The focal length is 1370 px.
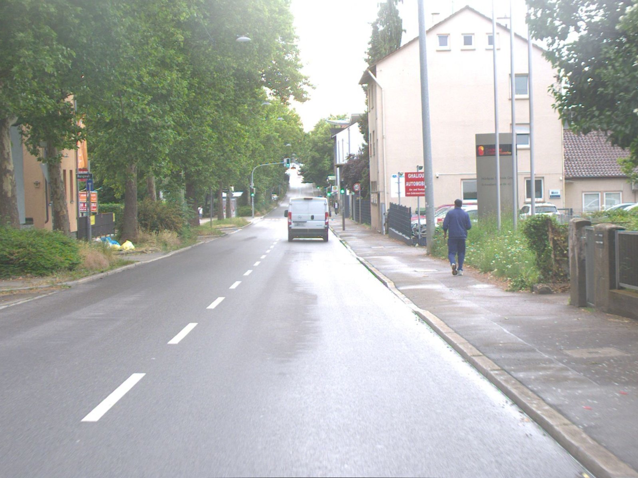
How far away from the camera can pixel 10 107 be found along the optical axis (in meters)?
30.8

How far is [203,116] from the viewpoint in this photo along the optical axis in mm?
56368

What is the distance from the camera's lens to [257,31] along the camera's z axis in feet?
167

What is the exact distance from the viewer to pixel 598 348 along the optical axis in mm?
14218

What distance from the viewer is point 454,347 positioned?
15469 millimetres

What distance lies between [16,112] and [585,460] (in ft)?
81.1

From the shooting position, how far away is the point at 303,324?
18658mm

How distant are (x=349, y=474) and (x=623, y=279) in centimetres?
1141

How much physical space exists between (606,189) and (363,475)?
2892 inches

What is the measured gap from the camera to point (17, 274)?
29.0 meters

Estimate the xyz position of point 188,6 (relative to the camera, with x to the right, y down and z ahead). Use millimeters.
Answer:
(-4026, -7085, 41896)

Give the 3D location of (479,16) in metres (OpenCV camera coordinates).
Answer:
(9.10, -12.51, 77.38)

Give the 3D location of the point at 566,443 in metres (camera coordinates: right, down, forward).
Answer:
(1.63, 1.34, 9.03)

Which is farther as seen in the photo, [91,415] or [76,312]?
[76,312]

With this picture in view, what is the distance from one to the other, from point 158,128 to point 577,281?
25.4 meters

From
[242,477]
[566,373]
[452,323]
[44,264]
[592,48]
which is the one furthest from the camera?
[44,264]

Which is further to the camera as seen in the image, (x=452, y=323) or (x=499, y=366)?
(x=452, y=323)

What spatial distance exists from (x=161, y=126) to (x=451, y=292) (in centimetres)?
2424

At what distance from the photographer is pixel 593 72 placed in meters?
15.9

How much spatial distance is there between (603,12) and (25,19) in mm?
15392

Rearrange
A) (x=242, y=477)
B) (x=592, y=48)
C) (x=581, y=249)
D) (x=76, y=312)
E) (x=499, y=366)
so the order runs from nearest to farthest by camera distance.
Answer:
(x=242, y=477) < (x=499, y=366) < (x=592, y=48) < (x=76, y=312) < (x=581, y=249)

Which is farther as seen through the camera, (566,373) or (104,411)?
(566,373)

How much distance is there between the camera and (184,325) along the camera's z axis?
1843 cm
